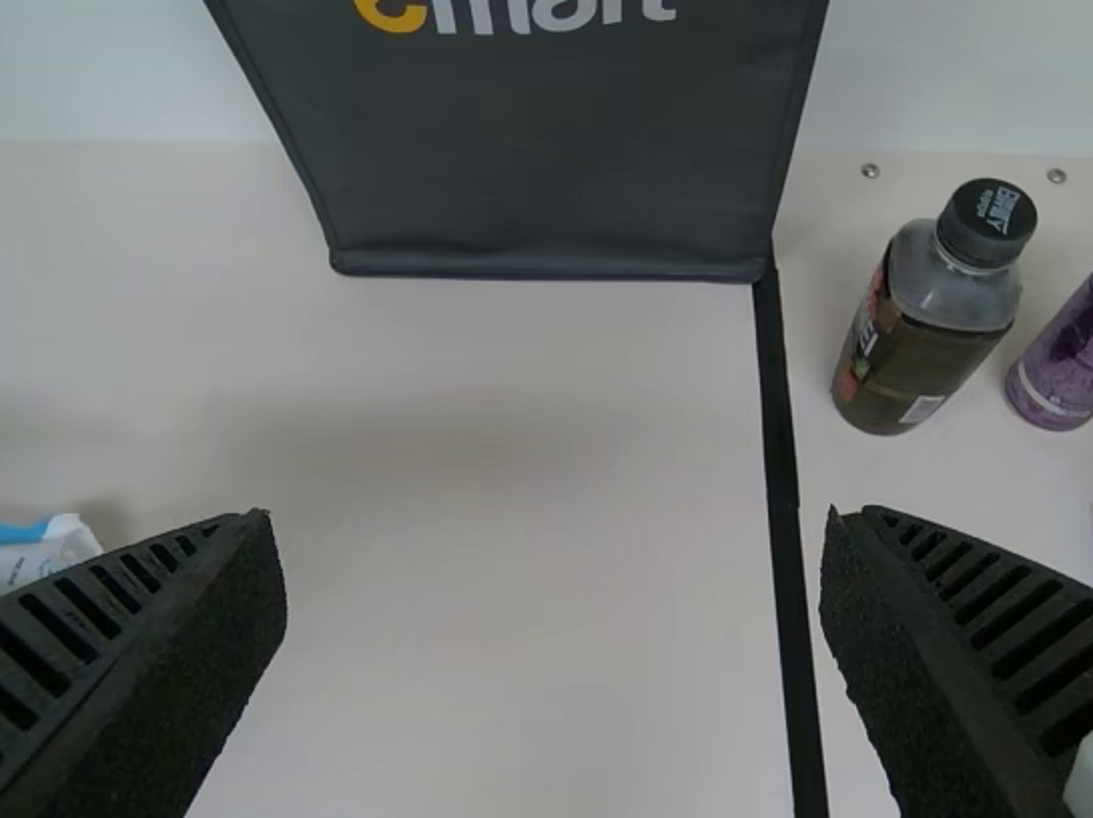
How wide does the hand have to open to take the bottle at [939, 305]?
2.8 inches

